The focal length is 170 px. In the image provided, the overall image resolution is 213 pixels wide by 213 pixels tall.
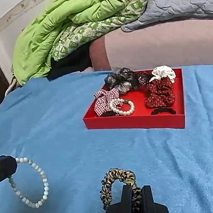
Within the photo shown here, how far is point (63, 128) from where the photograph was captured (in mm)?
465

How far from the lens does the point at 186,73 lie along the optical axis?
52.7cm

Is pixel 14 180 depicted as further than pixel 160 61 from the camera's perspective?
No

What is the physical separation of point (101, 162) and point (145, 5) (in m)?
0.615

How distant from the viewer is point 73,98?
0.602 meters

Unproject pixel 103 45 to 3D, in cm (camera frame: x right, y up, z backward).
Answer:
(-2.0, 26.6, -70.9)

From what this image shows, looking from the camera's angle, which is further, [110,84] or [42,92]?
[42,92]

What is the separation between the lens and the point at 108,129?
0.401 meters

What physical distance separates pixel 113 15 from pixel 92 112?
46.9 cm

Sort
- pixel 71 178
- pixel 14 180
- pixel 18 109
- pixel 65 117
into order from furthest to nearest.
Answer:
pixel 18 109
pixel 65 117
pixel 14 180
pixel 71 178

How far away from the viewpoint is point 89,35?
708 millimetres

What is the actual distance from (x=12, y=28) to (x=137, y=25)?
0.978 meters

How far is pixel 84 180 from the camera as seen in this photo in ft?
0.970

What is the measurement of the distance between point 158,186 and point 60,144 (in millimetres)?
264

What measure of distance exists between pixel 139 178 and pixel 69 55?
0.698 meters

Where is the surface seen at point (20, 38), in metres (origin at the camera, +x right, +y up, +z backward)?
(-0.511, 0.423, -0.867)

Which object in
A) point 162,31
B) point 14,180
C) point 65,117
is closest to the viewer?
point 14,180

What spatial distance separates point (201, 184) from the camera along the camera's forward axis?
0.696 feet

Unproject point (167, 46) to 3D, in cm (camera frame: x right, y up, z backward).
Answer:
(22.5, 24.5, -61.3)

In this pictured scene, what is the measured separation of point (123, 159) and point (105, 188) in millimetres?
172

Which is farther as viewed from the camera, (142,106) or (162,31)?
(162,31)

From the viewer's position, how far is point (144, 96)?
1.542ft

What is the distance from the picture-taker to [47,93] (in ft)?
2.347
